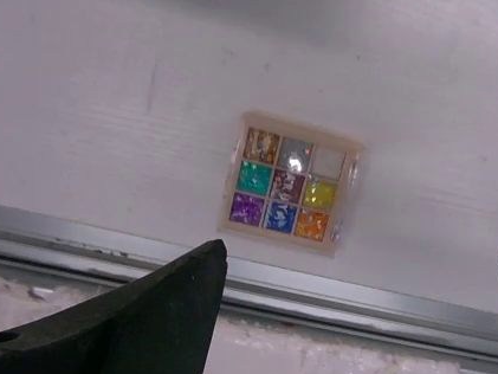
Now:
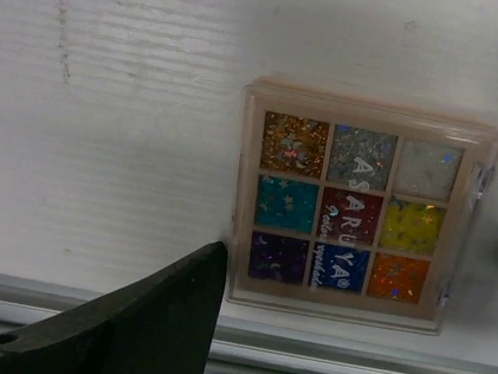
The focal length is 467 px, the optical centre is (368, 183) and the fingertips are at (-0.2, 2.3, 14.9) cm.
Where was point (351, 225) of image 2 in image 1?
[288, 191]
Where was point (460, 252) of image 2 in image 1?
[345, 209]
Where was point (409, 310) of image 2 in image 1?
[317, 244]
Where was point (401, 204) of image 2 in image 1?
[314, 180]
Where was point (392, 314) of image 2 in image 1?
[307, 246]
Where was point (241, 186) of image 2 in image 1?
[232, 167]
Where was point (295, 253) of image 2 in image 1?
[256, 207]
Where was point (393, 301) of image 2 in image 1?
[308, 238]
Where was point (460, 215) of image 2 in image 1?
[344, 188]
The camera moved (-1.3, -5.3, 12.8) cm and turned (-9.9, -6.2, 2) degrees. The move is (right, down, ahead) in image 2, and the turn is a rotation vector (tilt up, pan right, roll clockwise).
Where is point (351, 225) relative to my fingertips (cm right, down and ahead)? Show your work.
Same point in image 1: (288, 191)
Lens distortion: small
Without the rotation = (288, 191) rotated by (9.9, 6.2, -2) degrees = (338, 112)
Shift in y = 112 - 225 = -113 px
Pixels from centre = 112 - 183 = -71 px
Depth = (focal length * move down - pixels from centre * move ahead) / shift = (467 * (-5.3) - (-71) * 12.8) / (-113) = (-2475.1 - (-908.8)) / (-113) = -1566.3 / (-113) = 13.9 cm
Right of the camera = (x - centre x) * depth / focal length = (351 - 368) * 13.9 / 467 = -0.5 cm
Down from the camera = (y - centre y) * depth / focal length = (225 - 183) * 13.9 / 467 = 1.3 cm
Offset = (right, down, depth) - fingertips = (-0.5, 1.3, 13.9) - (-0.2, 2.3, 14.9) = (-0.3, -1.0, -1.0) cm
Would the fingertips close on that exact spot? maybe
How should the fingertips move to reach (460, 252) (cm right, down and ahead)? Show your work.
Same point in image 1: (345, 209)
Lens distortion: small
Without the rotation = (345, 209) rotated by (9.9, 6.2, -2) degrees = (395, 128)
Shift in y = 128 - 252 = -124 px
Pixels from centre = 128 - 183 = -55 px
Depth = (focal length * move down - pixels from centre * move ahead) / shift = (467 * (-5.3) - (-55) * 12.8) / (-124) = (-2475.1 - (-704)) / (-124) = -1771.1 / (-124) = 14.3 cm
Right of the camera = (x - centre x) * depth / focal length = (460 - 368) * 14.3 / 467 = 2.8 cm
Down from the camera = (y - centre y) * depth / focal length = (252 - 183) * 14.3 / 467 = 2.1 cm
Offset = (right, down, depth) - fingertips = (2.8, 2.1, 14.3) - (-0.2, 2.3, 14.9) = (3.0, -0.2, -0.6) cm
Would the fingertips close on that exact spot? maybe
